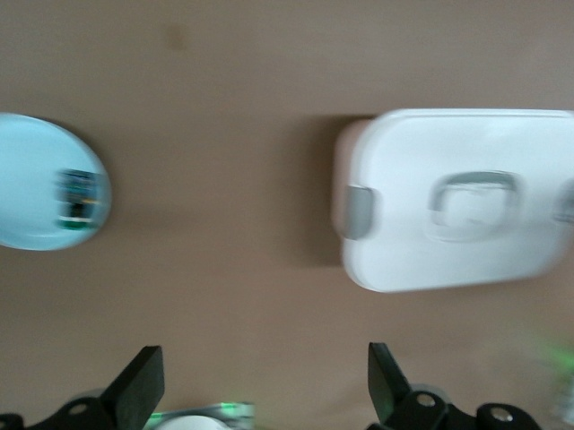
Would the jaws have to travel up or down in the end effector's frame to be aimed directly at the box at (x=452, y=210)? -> Up.
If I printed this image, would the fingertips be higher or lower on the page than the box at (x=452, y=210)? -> Lower.
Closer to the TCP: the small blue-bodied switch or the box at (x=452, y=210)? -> The box.
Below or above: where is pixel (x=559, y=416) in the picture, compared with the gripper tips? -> Below.
